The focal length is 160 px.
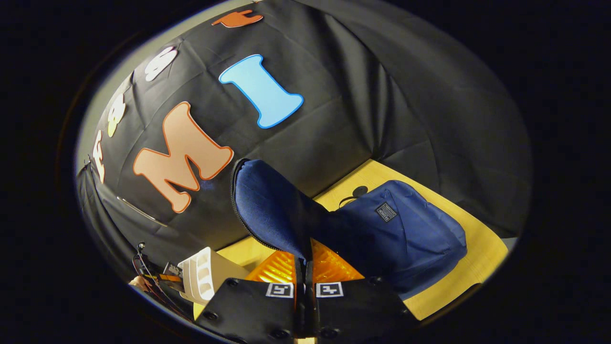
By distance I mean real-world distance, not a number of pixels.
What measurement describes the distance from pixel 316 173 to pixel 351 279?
0.51 meters

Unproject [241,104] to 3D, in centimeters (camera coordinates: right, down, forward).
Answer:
(-21.2, -26.8, 41.9)

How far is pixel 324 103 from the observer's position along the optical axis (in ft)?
1.57

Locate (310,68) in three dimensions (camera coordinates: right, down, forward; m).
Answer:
(0.019, -0.449, 0.427)

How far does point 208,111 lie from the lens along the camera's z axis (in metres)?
0.39

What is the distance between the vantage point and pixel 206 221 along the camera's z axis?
53.8 cm

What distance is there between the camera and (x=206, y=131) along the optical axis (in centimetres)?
40.8

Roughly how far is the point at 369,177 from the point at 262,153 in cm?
43.4

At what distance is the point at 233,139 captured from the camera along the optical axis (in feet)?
1.48

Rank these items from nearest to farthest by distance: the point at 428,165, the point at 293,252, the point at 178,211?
the point at 293,252, the point at 178,211, the point at 428,165

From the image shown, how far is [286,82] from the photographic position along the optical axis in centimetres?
42.5

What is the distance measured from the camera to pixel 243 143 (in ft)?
1.52

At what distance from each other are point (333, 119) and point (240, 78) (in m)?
0.38

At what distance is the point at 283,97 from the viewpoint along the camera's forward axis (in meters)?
0.44

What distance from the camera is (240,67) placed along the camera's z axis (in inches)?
14.33

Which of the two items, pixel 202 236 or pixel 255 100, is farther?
pixel 202 236

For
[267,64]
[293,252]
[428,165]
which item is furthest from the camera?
[428,165]

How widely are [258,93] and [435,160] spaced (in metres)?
0.83

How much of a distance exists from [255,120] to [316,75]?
0.29 m

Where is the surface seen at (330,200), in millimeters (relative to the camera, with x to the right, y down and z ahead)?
(101, 114, 606)

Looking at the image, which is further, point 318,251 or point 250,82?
point 250,82

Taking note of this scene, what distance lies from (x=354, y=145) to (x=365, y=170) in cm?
14.3

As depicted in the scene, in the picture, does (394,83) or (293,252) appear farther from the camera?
(394,83)
